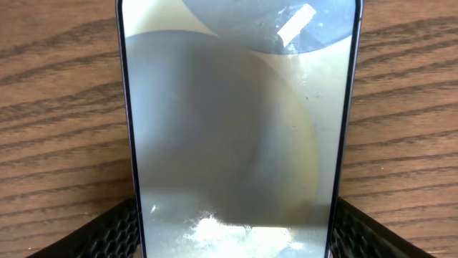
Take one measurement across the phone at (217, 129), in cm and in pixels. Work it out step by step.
Physical size ≈ 8.1 cm
Edges: (128, 129), (346, 129)
Apparent size = 346 - 128 = 218 px
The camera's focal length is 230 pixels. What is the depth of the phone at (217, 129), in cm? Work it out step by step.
Depth = focal length × physical size / apparent size = 230 × 8.1 / 218 = 8.5 cm
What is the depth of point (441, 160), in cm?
9.1
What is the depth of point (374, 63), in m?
0.083
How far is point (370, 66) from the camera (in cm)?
8.3
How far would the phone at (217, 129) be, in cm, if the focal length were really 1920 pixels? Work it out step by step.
Depth = focal length × physical size / apparent size = 1920 × 8.1 / 218 = 71.3 cm
